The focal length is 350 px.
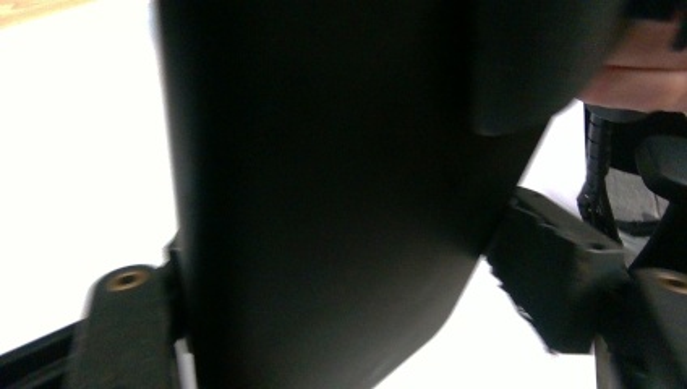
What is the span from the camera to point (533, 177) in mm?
296

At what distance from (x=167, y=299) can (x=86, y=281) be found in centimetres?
15.1

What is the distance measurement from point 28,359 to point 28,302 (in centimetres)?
14.5

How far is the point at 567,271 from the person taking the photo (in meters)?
0.073

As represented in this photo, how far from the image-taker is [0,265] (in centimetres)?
17.4

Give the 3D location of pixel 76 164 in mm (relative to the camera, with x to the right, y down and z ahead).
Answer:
(-169, -19, 221)

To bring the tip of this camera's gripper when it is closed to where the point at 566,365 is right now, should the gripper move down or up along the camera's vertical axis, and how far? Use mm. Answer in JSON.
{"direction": "down", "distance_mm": 85}

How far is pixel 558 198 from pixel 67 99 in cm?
38.6

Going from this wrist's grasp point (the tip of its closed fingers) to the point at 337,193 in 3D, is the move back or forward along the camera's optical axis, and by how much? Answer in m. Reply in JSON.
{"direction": "back", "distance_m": 0.060}

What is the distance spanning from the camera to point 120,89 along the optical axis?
0.275 meters

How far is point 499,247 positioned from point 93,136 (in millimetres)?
263

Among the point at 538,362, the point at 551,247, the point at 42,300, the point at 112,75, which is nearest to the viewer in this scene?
the point at 551,247

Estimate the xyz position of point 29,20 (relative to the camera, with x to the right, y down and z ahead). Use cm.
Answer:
(-28.4, -15.8, 31.7)

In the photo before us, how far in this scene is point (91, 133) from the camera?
240 mm

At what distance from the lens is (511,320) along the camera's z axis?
20.3 cm

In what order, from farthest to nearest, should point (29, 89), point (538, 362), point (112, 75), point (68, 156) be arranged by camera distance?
point (112, 75) → point (29, 89) → point (68, 156) → point (538, 362)

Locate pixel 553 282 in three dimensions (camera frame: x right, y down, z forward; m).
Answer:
(0.046, 0.019, 0.076)

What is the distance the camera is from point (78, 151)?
0.748ft

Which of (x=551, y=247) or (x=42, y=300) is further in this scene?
(x=42, y=300)

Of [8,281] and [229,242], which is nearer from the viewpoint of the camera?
[229,242]

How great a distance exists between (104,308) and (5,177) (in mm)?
219

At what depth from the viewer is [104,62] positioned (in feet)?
0.965

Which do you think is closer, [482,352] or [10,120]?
[482,352]

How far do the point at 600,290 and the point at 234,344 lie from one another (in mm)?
72

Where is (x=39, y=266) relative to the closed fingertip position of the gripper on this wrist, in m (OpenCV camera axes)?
(-0.163, 0.029, 0.063)

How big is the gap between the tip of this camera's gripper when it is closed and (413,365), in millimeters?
105

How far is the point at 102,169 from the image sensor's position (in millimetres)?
222
